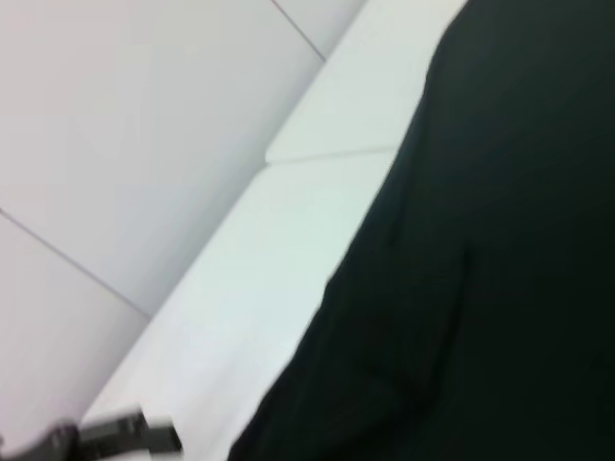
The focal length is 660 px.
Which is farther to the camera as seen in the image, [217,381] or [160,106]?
[160,106]

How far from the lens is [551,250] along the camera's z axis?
1.235 feet

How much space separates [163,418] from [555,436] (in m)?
0.36

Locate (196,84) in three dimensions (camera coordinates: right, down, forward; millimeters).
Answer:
(-131, -172, 789)

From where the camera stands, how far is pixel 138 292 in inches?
30.72

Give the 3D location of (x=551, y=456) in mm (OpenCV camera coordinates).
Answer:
(110, 102, 297)

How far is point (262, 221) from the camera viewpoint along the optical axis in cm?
68.7

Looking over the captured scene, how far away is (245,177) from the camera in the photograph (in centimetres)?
83.5

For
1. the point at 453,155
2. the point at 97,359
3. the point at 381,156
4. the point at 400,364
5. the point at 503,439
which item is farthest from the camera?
the point at 97,359

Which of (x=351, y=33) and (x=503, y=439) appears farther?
(x=351, y=33)

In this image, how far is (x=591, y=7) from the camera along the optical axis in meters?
0.50

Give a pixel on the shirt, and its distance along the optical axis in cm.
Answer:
(521, 249), 39.3 cm

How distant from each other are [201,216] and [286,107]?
0.18 meters

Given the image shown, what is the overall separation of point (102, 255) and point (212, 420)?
1.015ft

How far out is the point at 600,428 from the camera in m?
0.29

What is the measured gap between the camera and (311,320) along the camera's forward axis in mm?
495

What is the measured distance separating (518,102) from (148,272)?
474 millimetres

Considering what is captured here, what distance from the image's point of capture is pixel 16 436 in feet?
2.37
